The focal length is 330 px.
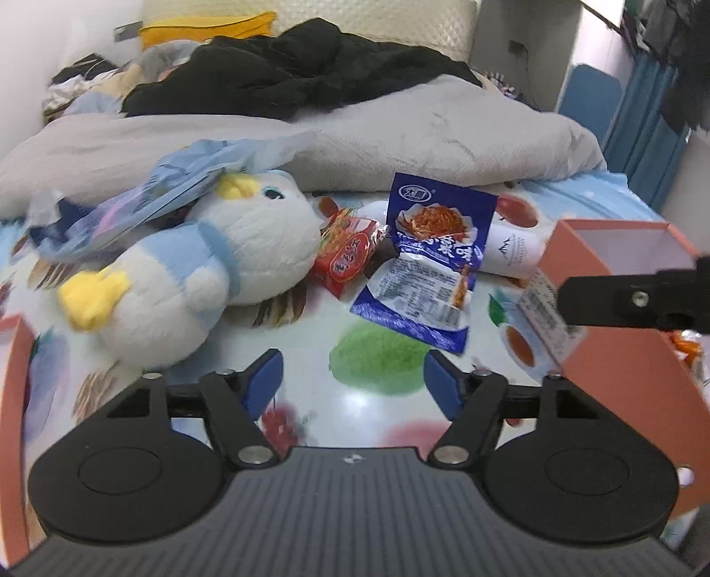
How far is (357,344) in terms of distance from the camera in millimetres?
294

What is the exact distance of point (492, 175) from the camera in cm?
50.3

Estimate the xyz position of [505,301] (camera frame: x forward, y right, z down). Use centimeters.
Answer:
(35.4, 17.4, 2.6)

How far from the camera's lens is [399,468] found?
5.6 cm

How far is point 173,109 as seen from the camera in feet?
1.609

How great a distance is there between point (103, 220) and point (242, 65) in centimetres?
42.2

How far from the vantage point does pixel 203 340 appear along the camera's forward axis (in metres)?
0.234

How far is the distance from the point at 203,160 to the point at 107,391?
0.224 meters

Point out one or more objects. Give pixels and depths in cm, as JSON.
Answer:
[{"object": "white bottle", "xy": [510, 252], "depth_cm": 34.5}, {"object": "red packet", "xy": [345, 261], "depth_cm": 32.8}, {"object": "blue snack packet", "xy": [425, 261], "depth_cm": 31.0}]

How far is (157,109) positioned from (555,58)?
2.068 metres

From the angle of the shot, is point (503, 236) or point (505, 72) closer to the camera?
point (503, 236)

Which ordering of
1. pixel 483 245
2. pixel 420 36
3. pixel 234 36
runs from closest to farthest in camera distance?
1. pixel 483 245
2. pixel 234 36
3. pixel 420 36

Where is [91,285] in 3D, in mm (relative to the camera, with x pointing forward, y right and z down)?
(176, -181, 5)

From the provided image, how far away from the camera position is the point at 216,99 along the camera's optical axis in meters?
0.490

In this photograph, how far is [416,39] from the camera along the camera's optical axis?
1.473 m

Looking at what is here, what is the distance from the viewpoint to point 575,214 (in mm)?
541

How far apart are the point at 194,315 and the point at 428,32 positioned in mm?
1950
